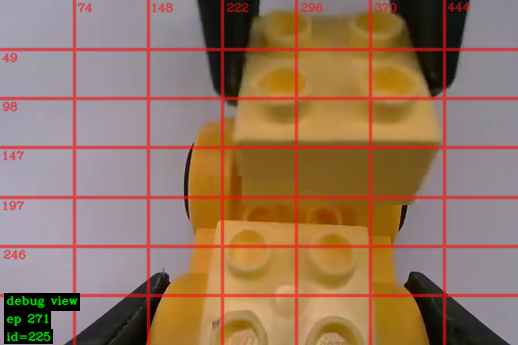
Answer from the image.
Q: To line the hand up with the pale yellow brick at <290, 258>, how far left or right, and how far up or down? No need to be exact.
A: 2 millimetres right and 24 millimetres up to line up with the pale yellow brick at <290, 258>.
